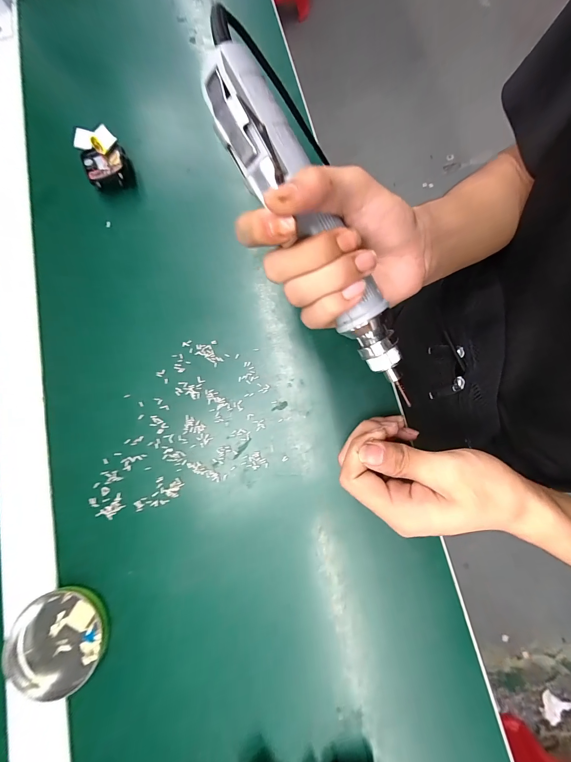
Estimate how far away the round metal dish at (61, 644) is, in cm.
22.3
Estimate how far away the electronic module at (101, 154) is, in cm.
29.9
